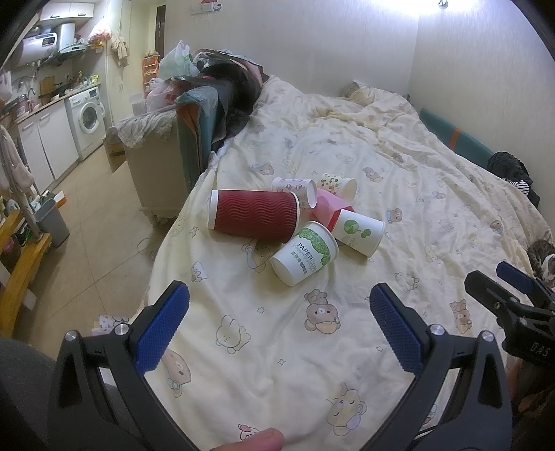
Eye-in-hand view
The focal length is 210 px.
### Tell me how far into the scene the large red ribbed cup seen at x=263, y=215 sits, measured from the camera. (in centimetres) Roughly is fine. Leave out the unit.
31

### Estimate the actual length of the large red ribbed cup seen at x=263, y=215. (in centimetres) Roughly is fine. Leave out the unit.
13

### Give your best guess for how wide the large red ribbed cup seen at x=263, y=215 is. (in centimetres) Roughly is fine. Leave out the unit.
7

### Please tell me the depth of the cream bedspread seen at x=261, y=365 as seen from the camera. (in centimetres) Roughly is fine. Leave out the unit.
20

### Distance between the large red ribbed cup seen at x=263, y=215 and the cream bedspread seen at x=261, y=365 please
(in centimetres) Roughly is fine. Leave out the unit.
20

